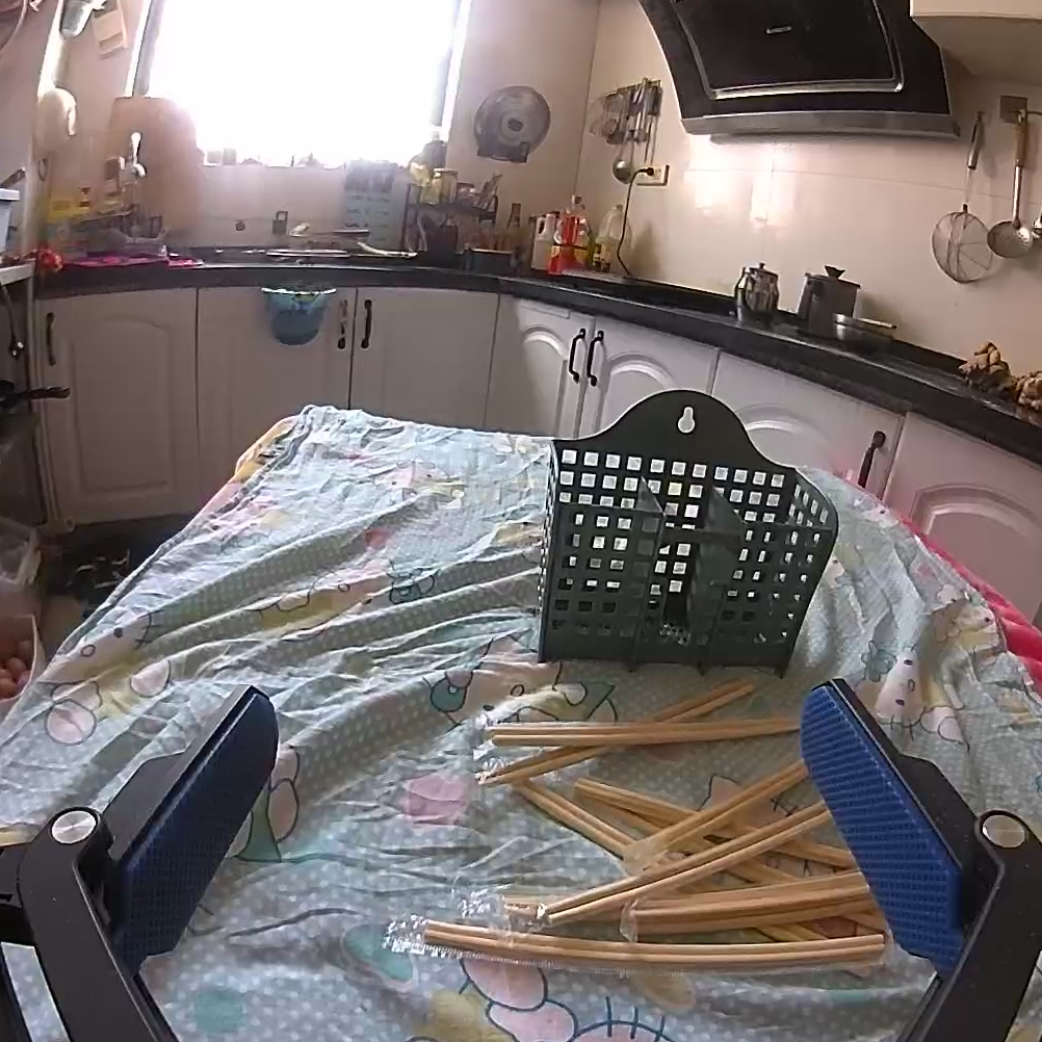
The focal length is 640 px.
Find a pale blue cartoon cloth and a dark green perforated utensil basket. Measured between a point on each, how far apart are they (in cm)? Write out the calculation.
Pale blue cartoon cloth: at (342, 609), depth ~ 41.5 cm
Dark green perforated utensil basket: at (685, 557), depth ~ 37.8 cm
Difference in the image plane ~ 22.2 cm
Depth difference = 41.5 - 37.8 = 3.7 cm
Total distance = sqrt(difference in the image plane**2 + depth difference**2) = sqrt(22.2**2 + 3.7**2) = 22.5 cm
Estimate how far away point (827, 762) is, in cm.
9.6
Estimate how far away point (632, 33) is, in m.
1.851
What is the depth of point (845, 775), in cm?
9.0
